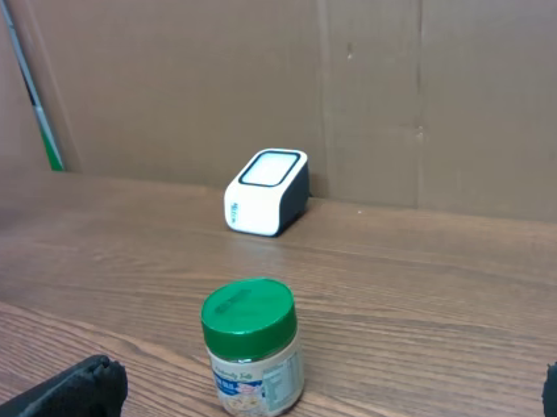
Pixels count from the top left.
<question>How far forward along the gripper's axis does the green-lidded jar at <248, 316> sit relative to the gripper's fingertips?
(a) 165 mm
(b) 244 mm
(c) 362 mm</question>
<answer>(a) 165 mm</answer>
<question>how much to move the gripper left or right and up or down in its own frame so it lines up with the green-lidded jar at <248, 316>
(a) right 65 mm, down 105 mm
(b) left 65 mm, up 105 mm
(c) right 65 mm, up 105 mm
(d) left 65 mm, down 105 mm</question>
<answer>(d) left 65 mm, down 105 mm</answer>
